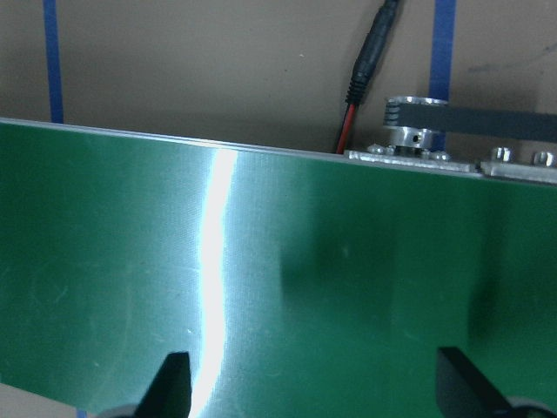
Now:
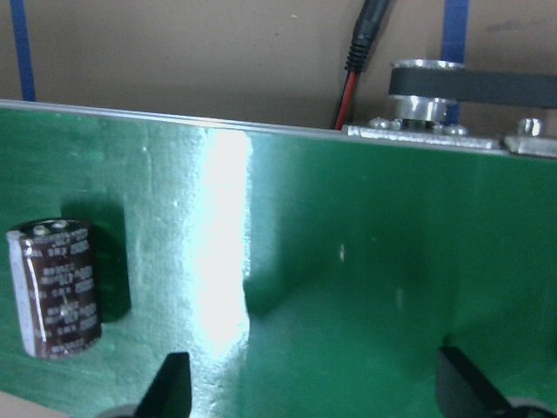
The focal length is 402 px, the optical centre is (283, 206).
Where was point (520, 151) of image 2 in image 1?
[491, 174]
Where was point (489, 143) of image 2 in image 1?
[467, 167]
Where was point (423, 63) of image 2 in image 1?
[413, 99]
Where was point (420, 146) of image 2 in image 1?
[410, 169]
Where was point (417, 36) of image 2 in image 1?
[408, 74]
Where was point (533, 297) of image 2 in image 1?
[507, 298]
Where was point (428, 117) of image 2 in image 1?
[417, 145]
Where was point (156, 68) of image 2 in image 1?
[176, 96]
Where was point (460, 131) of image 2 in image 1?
[444, 157]
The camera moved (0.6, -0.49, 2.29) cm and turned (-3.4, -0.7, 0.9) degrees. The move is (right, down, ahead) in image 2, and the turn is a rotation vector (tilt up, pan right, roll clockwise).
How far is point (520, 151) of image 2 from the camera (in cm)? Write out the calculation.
Match in image 1: (491, 174)
Lens distortion: small
With the camera's turn undone = (491, 174) rotated by (3.4, 0.7, -0.9) degrees = (498, 146)
Shift in x = 498 - 520 = -22 px
Pixels from centre = 498 - 283 = 215 px
Depth = (focal length * move right - pixels from centre * move ahead) / shift = (402 * 0.6 - 215 * 2.29) / (-22) = (241.2 - 492.35) / (-22) = -251.15 / (-22) = 11.4 cm
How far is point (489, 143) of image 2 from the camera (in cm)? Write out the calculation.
Match in image 1: (467, 167)
Lens distortion: small
With the camera's turn undone = (467, 167) rotated by (3.4, 0.7, -0.9) degrees = (474, 139)
Shift in x = 474 - 489 = -15 px
Pixels from centre = 474 - 283 = 191 px
Depth = (focal length * move right - pixels from centre * move ahead) / shift = (402 * 0.6 - 191 * 2.29) / (-15) = (241.2 - 437.39) / (-15) = -196.19 / (-15) = 13.1 cm
